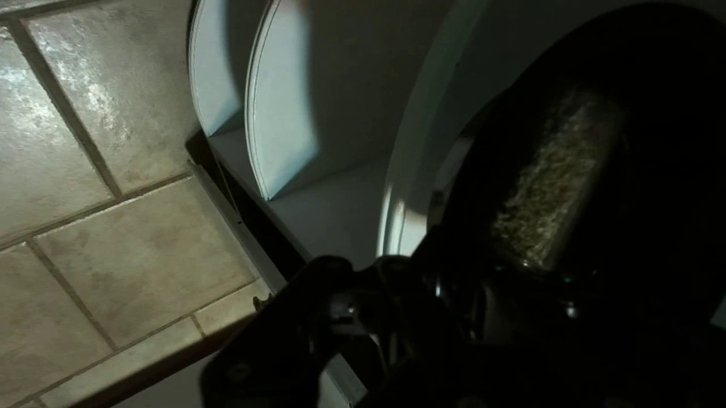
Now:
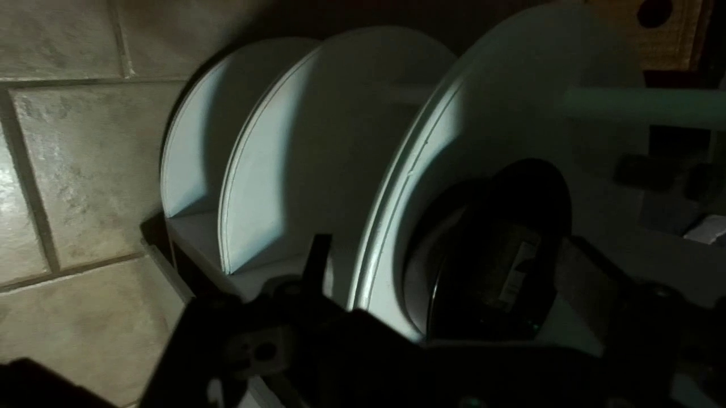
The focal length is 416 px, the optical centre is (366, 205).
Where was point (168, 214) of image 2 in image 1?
[207, 132]
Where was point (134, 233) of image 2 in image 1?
[181, 153]
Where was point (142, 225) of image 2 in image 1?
[186, 145]
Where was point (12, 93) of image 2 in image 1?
[25, 22]
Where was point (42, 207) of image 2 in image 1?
[89, 137]
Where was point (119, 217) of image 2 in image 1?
[163, 139]
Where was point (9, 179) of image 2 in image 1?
[51, 114]
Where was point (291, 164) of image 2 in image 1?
[315, 76]
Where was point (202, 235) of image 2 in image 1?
[241, 155]
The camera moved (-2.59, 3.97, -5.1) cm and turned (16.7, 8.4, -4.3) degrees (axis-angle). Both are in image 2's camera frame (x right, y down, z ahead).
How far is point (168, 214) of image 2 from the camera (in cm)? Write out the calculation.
In image 1: (207, 132)
Lens distortion: small
Corrected for the turn = (207, 132) rotated by (-16.7, -8.4, 4.3) degrees = (137, 239)
Disparity in x = 137 - 168 = -31 px
Pixels from centre = 137 - 366 = -229 px
Depth = (focal length * move right - pixels from centre * move ahead) / disparity = (416 * (-2.59) - (-229) * (-5.1)) / (-31) = (-1077.44 - 1167.9) / (-31) = -2245.34 / (-31) = 72.4 cm
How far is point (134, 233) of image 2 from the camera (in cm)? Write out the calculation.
In image 1: (181, 153)
Lens distortion: small
Corrected for the turn = (181, 153) rotated by (-16.7, -8.4, 4.3) degrees = (102, 259)
Disparity in x = 102 - 134 = -32 px
Pixels from centre = 102 - 366 = -264 px
Depth = (focal length * move right - pixels from centre * move ahead) / disparity = (416 * (-2.59) - (-264) * (-5.1)) / (-32) = (-1077.44 - 1346.4) / (-32) = -2423.84 / (-32) = 75.7 cm
